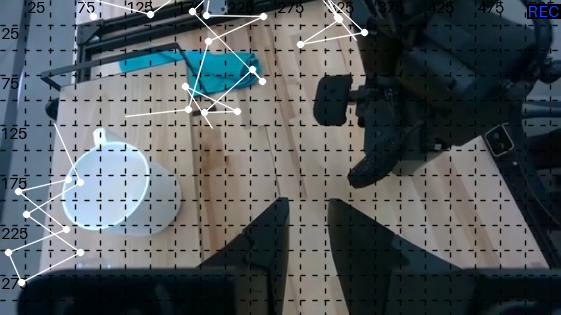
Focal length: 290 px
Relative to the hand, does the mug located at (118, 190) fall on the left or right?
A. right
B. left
B. left
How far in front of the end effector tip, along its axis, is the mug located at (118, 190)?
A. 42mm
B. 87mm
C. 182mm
C. 182mm
